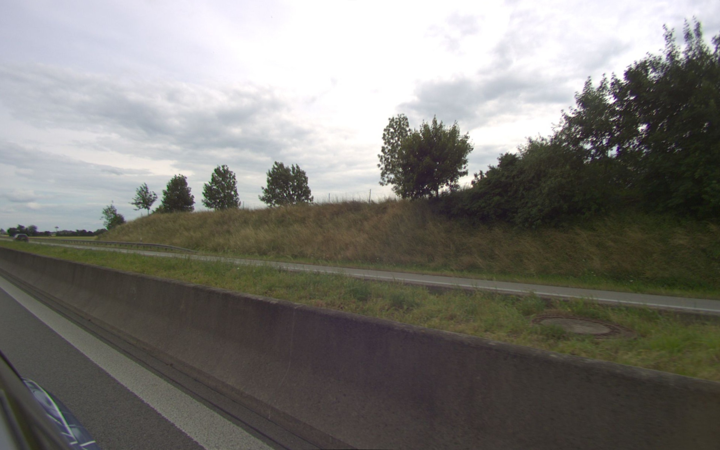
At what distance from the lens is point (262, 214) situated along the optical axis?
4086cm

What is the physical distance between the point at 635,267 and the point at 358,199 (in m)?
22.0

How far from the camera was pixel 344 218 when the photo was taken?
31.1 meters

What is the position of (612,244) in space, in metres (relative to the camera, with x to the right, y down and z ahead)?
(11.58, 0.92, 16.76)

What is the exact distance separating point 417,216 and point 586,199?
34.0ft

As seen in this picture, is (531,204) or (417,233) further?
(417,233)

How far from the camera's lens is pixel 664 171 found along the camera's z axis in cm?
1689

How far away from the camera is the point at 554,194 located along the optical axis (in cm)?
1889

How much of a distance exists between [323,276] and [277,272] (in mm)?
2257

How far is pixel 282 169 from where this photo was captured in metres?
46.3

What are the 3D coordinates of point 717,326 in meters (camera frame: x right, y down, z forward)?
(2.39, 0.66, 2.46)

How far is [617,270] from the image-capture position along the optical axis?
15.5m

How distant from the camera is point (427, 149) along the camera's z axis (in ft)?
83.1

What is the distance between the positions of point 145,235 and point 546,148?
5255 centimetres

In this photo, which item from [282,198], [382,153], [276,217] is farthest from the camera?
[282,198]

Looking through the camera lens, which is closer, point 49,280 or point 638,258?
point 49,280

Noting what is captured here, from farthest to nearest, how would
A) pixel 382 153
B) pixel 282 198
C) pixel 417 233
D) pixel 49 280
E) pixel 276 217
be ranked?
pixel 282 198
pixel 276 217
pixel 382 153
pixel 417 233
pixel 49 280

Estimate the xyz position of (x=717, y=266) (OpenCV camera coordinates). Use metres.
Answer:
(13.47, 1.55, 13.87)

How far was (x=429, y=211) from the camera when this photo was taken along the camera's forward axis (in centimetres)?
2614

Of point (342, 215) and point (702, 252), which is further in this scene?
point (342, 215)

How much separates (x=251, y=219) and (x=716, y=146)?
121 ft

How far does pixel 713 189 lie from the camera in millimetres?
15229

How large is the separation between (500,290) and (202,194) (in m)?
53.1
